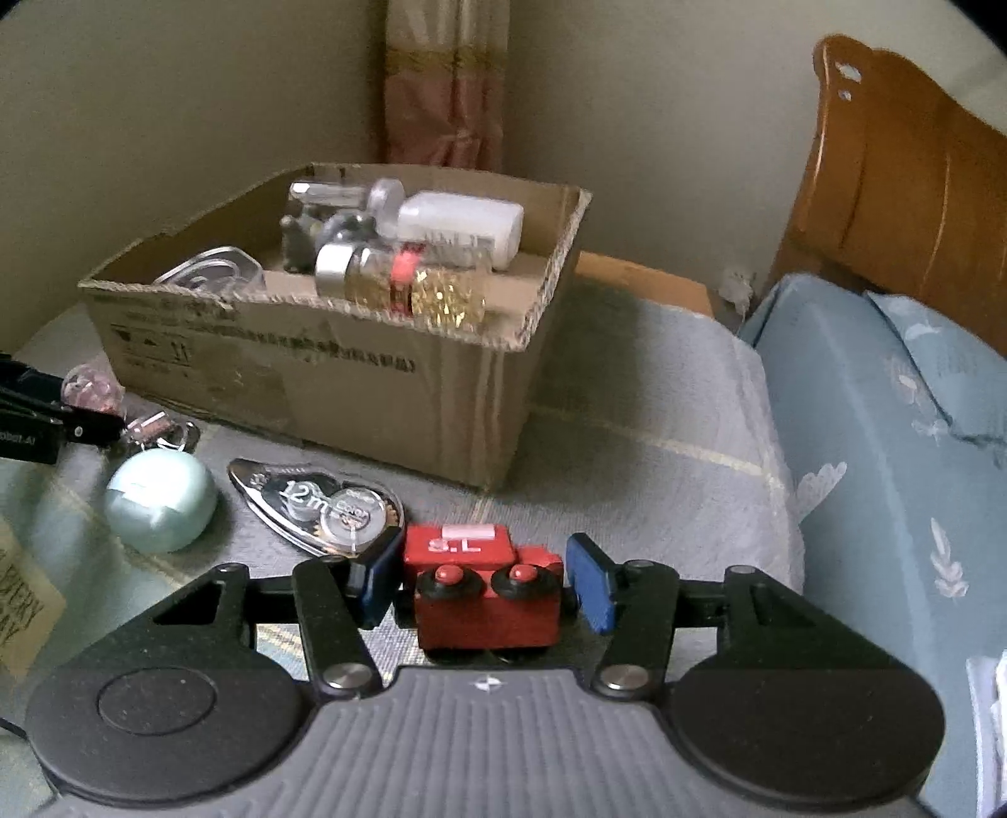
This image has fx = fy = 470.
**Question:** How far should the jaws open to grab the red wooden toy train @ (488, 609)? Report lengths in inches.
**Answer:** Probably around 1.5 in.

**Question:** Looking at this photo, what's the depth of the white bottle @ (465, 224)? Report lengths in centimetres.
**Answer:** Somewhere near 30.6 cm.

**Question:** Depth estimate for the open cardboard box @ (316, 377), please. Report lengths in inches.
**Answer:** Roughly 6.9 in from the viewpoint.

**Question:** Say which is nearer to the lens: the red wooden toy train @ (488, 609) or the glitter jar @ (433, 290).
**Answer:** Pretty sure it's the red wooden toy train.

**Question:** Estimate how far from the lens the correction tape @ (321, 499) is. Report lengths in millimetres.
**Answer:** Maybe 181 mm.

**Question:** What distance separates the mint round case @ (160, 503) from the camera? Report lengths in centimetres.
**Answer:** Estimated at 15.6 cm.

